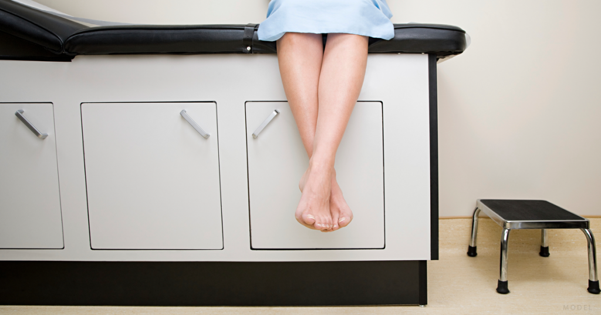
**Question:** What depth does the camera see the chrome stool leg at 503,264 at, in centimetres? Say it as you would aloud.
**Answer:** one hundred twelve centimetres

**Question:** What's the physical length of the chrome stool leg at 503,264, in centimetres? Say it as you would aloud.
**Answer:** twenty centimetres

